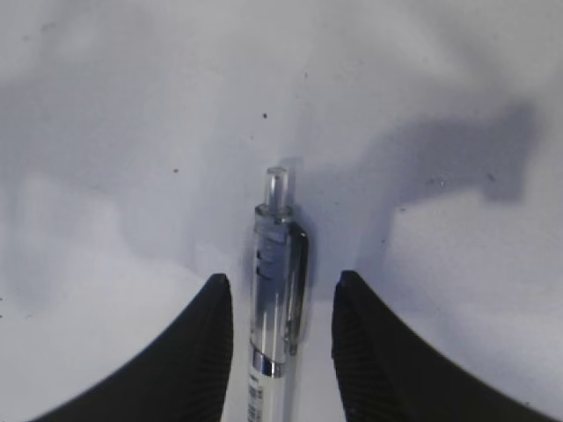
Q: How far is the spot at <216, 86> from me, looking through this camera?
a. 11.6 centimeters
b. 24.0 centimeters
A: a
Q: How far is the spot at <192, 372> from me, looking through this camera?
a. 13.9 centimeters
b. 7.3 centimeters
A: b
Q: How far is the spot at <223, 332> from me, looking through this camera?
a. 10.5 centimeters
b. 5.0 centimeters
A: a
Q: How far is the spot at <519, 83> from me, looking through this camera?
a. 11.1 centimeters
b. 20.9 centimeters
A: a
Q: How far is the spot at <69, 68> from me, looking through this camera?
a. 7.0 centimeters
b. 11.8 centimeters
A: b
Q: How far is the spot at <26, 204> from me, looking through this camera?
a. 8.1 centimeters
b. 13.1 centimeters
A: b
